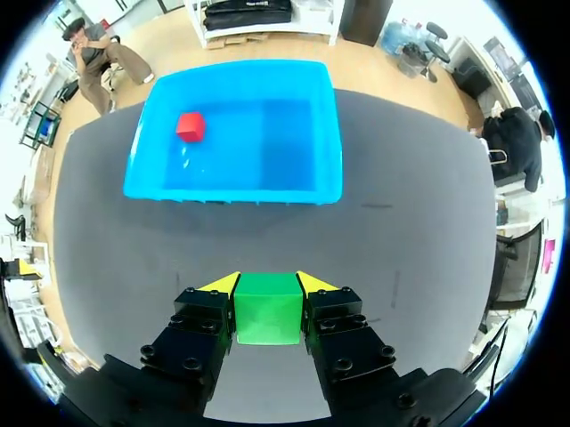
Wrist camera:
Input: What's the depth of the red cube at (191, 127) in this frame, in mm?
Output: around 207 mm
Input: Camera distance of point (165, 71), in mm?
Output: around 1145 mm
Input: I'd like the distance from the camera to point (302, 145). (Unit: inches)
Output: around 9.0 in
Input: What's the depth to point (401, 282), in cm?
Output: around 20.7 cm
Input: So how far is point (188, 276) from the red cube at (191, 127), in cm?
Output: around 19.2 cm
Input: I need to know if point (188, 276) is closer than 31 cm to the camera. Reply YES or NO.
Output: YES
